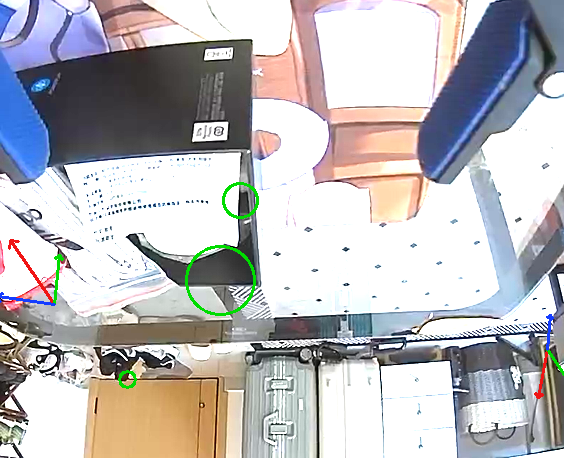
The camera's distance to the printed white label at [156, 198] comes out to 20.1 cm.
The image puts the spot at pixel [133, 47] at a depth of 19.6 cm.
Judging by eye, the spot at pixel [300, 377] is 199.4 cm from the camera.
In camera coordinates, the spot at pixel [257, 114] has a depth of 23.5 cm.
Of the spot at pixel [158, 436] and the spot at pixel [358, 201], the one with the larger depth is the spot at pixel [158, 436].
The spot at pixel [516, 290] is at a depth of 45.7 cm.
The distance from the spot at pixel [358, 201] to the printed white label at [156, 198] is 16.0 cm.
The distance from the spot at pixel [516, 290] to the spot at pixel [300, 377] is 167.0 cm.
